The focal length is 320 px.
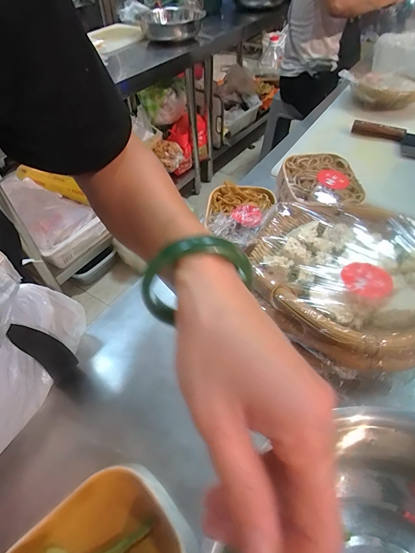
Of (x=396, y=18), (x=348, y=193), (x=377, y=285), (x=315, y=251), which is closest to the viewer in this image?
(x=377, y=285)

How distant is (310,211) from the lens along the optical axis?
0.414 m

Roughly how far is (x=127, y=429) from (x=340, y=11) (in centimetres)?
179.8

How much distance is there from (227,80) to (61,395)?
97.94 inches

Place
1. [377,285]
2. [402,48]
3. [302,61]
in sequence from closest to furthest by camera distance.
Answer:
[377,285]
[402,48]
[302,61]

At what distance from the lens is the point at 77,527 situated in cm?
28.0

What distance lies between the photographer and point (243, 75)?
2.159m

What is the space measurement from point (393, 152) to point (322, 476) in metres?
0.809

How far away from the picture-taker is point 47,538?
27.2 cm

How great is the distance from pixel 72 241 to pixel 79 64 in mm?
1226

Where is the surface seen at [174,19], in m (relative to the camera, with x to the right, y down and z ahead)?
(-0.140, -1.109, 1.372)

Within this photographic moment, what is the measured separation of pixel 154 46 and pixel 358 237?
4.610 ft

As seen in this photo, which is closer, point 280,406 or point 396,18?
point 280,406

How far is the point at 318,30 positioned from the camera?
1.405 metres

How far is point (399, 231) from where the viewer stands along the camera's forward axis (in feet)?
1.250

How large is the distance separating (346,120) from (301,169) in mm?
387

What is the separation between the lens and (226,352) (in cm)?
13.1

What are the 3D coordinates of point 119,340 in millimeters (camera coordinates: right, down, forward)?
(-118, 86, 426)

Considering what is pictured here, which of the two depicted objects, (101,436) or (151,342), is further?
(151,342)

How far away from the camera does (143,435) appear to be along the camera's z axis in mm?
352

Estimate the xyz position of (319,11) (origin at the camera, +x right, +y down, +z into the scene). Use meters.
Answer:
(0.480, -1.142, 1.369)

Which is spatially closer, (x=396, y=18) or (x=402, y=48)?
(x=402, y=48)

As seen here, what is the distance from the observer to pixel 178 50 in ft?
4.425
